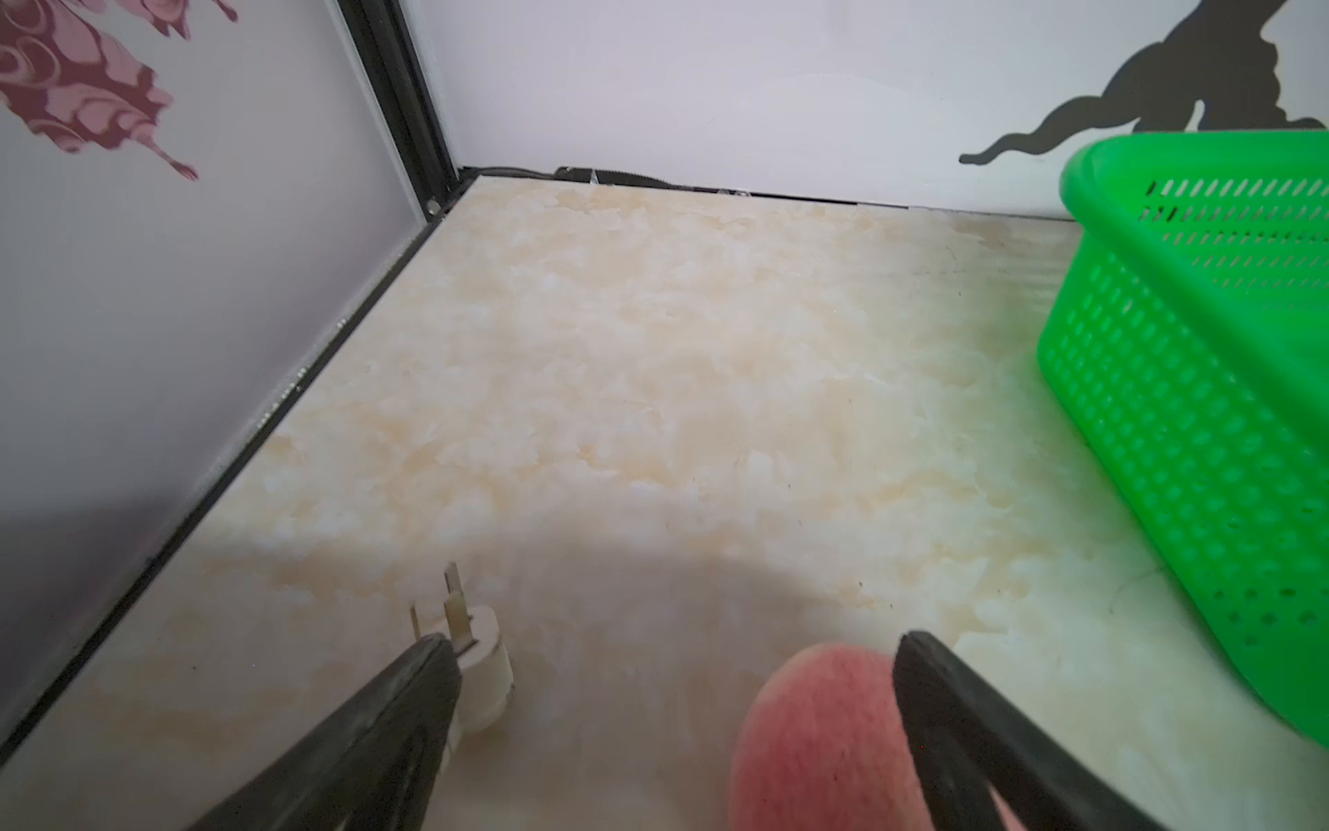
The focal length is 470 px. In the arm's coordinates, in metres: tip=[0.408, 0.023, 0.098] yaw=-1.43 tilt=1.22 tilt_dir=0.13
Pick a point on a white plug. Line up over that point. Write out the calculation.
White plug: pixel (475, 662)
Where the gripper would land: (669, 739)
Offset right in the picture ≈ -0.059 m
Offset up in the picture ≈ 0.013 m
Picture right, in the arm's axes = (cos(yaw), sin(yaw)) = (cos(-1.43), sin(-1.43)) = (0.140, -0.990)
Picture up, in the arm's axes = (-sin(yaw), cos(yaw)) = (0.990, 0.140)
Move = offset right × picture right + offset up × picture up = -0.059 × (0.140, -0.990) + 0.013 × (0.990, 0.140) = (0.005, 0.060) m
Goal = tip + move = (0.408, 0.023) + (0.005, 0.060) = (0.413, 0.083) m
Distance to move = √(0.005² + 0.060²) = 0.060 m
Lined up before the move (within 0.02 m)? 0.060 ≥ 0.02, so no
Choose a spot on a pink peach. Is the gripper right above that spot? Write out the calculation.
Pink peach: pixel (812, 742)
Where the gripper would land: (669, 739)
Offset right in the picture ≈ 0.032 m
Offset up in the picture ≈ -0.010 m
Picture right, in the arm's axes = (cos(yaw), sin(yaw)) = (cos(-1.43), sin(-1.43)) = (0.140, -0.990)
Picture up, in the arm's axes = (-sin(yaw), cos(yaw)) = (0.990, 0.140)
Move = offset right × picture right + offset up × picture up = 0.032 × (0.140, -0.990) + (-0.010) × (0.990, 0.140) = (-0.005, -0.033) m
Goal = tip + move = (0.408, 0.023) + (-0.005, -0.033) = (0.403, -0.010) m
Distance to move = √((-0.005)² + (-0.033)²) = 0.033 m
Lined up (within 0.02 m)? 0.033 ≥ 0.02, so no
